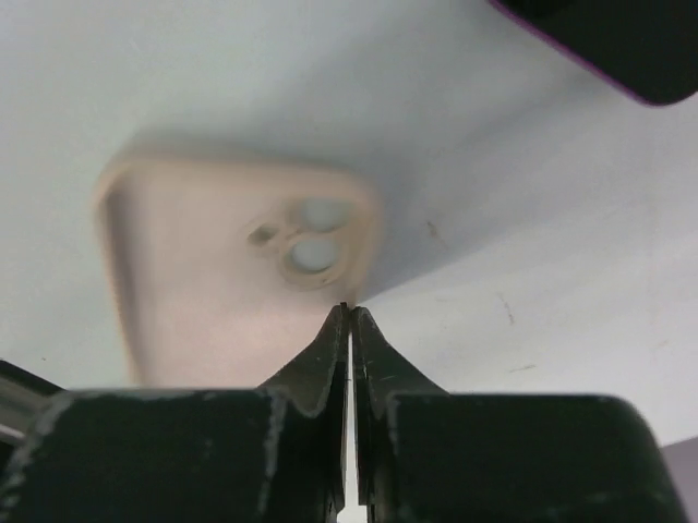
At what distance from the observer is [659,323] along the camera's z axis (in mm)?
186

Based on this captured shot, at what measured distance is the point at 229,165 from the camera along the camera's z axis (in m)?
0.115

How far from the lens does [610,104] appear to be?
0.114 metres

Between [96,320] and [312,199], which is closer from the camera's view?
[312,199]

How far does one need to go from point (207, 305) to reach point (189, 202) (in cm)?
4.3

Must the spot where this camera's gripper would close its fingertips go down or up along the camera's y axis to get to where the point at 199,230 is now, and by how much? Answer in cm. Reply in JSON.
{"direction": "up", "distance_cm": 2.7}

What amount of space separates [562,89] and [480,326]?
9.5cm

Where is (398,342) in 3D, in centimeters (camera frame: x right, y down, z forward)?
(1.8, 3.2, 17.6)

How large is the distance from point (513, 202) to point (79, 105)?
0.122 metres

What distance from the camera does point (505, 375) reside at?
0.202m

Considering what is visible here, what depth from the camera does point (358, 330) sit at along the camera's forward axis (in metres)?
0.116

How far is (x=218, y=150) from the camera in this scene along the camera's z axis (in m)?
0.112

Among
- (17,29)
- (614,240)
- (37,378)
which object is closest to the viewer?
(17,29)

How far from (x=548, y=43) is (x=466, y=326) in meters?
0.107

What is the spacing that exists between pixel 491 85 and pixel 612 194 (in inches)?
2.35

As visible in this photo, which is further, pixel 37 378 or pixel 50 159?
pixel 37 378

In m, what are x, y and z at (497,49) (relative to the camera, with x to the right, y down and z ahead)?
(0.035, -0.052, 0.102)

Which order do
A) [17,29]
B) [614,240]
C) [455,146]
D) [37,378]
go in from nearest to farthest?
[17,29] < [455,146] < [614,240] < [37,378]

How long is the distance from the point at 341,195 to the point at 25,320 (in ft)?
0.394

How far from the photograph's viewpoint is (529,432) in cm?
3.2

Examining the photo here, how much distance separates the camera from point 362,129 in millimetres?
112

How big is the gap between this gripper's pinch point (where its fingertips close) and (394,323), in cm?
2.5

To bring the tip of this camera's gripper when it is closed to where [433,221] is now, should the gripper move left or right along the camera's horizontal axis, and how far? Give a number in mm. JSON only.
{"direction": "right", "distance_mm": 26}

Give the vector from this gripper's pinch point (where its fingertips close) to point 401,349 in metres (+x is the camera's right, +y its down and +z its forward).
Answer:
(0.021, 0.019, 0.030)

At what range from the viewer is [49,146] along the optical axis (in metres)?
0.107

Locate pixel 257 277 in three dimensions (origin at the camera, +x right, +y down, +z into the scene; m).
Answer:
(-0.032, 0.004, 0.143)

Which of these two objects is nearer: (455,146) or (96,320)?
(455,146)
